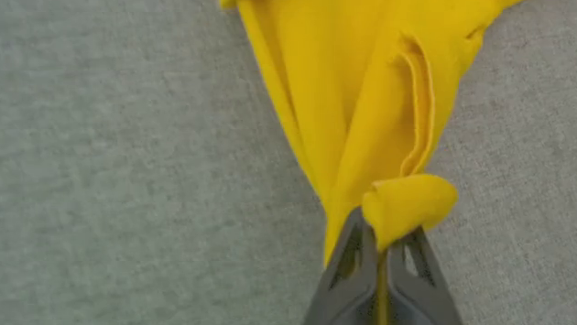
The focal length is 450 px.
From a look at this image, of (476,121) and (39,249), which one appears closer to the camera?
(39,249)

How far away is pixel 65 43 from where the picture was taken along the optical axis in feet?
0.416

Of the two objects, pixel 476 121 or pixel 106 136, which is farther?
pixel 476 121

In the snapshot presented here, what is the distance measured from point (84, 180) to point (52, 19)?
0.143ft

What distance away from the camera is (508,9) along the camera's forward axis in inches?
6.44

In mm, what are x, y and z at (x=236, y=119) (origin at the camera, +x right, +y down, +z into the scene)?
(-13, -12, 127)

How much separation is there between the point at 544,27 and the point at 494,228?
0.297ft

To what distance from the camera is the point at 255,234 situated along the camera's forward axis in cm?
12.1

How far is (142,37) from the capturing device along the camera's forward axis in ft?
0.425

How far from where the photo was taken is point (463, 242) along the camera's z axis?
0.135m

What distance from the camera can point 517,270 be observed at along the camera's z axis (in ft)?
0.447

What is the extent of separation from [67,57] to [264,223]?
64 millimetres

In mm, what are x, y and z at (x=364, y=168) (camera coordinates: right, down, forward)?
(20, 2, 117)

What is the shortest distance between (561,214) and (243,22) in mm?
125

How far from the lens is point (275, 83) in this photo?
126mm

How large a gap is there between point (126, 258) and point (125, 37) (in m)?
0.057

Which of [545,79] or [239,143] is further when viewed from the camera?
[545,79]

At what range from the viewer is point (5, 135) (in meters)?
0.119

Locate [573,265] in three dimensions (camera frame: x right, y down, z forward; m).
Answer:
(0.099, 0.037, 0.141)

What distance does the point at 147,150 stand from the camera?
122 mm

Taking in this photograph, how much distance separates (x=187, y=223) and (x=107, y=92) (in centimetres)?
3.9
